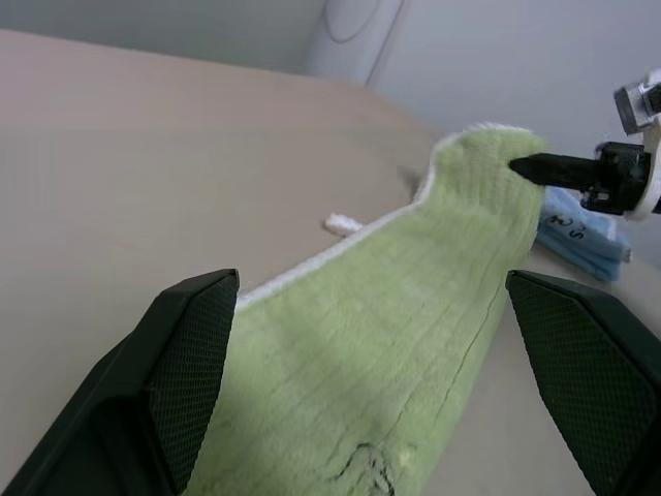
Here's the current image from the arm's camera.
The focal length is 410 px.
Input: Give the range difference of the spot at pixel (409,260) relative to the spot at pixel (350,379). Measure in meters.
Output: About 0.107 metres.
Input: distance from camera to the spot at pixel (476,396)? Measure in meters.
Output: About 0.231 metres.
Input: Estimate the distance that separates the pale blue cloth at pixel (580,225) and the spot at pixel (524,166). Measure in meters.
Output: About 0.174 metres.
Input: Tell me the distance between the camera and the pale blue cloth at pixel (580,225). Measure in meters.
Output: About 0.467 metres.
Input: Between the spot at pixel (341,304) and the spot at pixel (409,260), how far is it? Measure in meters.
Output: About 0.087 metres.
Input: How far does the spot at pixel (462,456) lie from the point of view of this shot? Measure in meters.
Output: About 0.194 metres.
Input: What's the distance to the spot at pixel (524,166) from the camera position? Measure in meters.
Output: About 0.352 metres.
